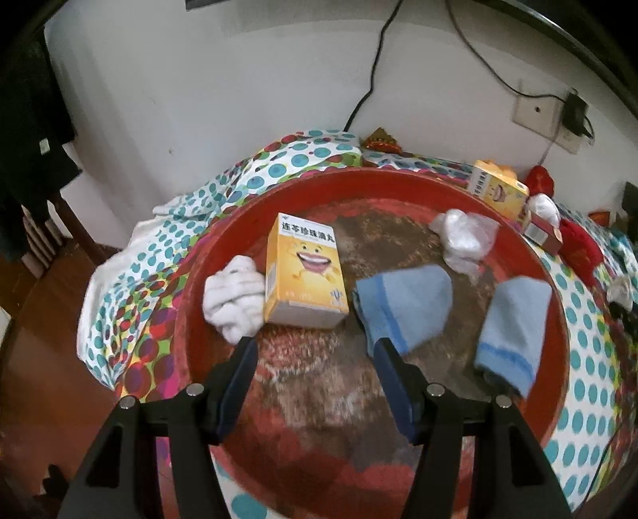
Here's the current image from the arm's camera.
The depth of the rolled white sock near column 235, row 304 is 6.5 inches.
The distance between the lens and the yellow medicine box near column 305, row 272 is 6.5 inches.
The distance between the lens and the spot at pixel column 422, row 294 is 5.7 inches.
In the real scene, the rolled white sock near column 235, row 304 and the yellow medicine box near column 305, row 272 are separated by 2.1 inches, point to point.
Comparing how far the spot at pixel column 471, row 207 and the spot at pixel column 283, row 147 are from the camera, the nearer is the spot at pixel column 471, row 207.
